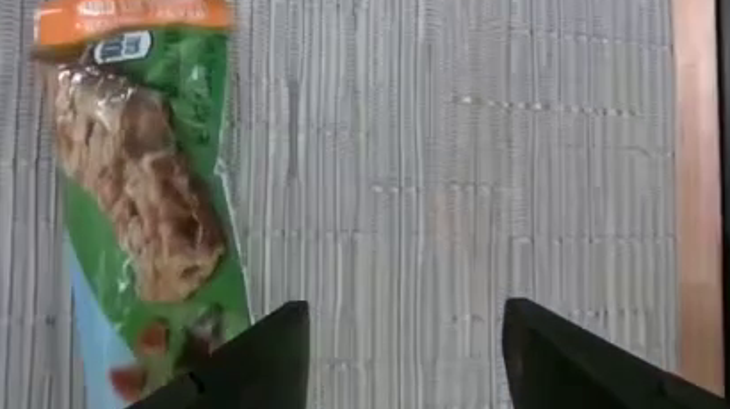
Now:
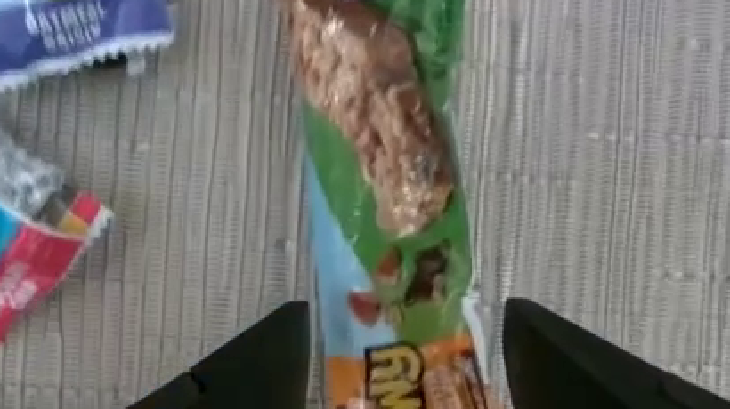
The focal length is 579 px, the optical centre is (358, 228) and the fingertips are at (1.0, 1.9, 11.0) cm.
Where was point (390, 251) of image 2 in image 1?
[154, 322]
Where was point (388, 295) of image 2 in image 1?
[154, 367]
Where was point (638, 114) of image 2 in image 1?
[418, 167]
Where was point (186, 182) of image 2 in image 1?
out of view
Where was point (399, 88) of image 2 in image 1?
[154, 156]
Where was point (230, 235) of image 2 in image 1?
out of view
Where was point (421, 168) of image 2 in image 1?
[185, 234]
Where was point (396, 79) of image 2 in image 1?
[150, 147]
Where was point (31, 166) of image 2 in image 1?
out of view
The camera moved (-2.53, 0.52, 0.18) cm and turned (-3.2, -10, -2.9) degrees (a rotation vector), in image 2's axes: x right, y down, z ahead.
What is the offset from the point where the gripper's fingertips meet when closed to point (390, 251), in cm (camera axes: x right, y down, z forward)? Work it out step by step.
In image 1: (154, 322)
Lens distortion: small
With the camera's turn undone = (154, 322) rotated by (3.2, 10, 2.9) degrees = (260, 278)
Disparity in x = 260 - 390 = -130 px
Pixels from centre = 260 - 358 = -98 px
Depth = (focal length × move right - pixels from centre × move ahead) / disparity = (579 × (-2.53) - (-98) × 0.18) / (-130) = (-1464.87 - (-17.64)) / (-130) = -1447.23 / (-130) = 11.1 cm
Right of the camera = (x - centre x) × depth / focal length = (390 - 358) × 11.1 / 579 = 0.6 cm
Down from the camera = (y - centre y) × depth / focal length = (251 - 228) × 11.1 / 579 = 0.4 cm
From the fingertips = (right, down, depth) - fingertips = (0.6, 0.4, 11.1) - (1.0, 1.9, 11.0) = (-0.4, -1.5, 0.1) cm
Between the fingers? maybe
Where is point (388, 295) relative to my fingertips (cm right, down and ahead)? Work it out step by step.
In image 1: (154, 367)
Lens distortion: small
With the camera's turn undone = (154, 367) rotated by (3.2, 10, 2.9) degrees = (258, 320)
Disparity in x = 258 - 388 = -130 px
Pixels from centre = 258 - 358 = -100 px
Depth = (focal length × move right - pixels from centre × move ahead) / disparity = (579 × (-2.53) - (-100) × 0.18) / (-130) = (-1464.87 - (-18)) / (-130) = -1446.87 / (-130) = 11.1 cm
Right of the camera = (x - centre x) × depth / focal length = (388 - 358) × 11.1 / 579 = 0.6 cm
Down from the camera = (y - centre y) × depth / focal length = (295 - 228) × 11.1 / 579 = 1.3 cm
From the fingertips = (right, down, depth) - fingertips = (0.6, 1.3, 11.1) - (1.0, 1.9, 11.0) = (-0.4, -0.6, 0.1) cm
Between the fingers? yes
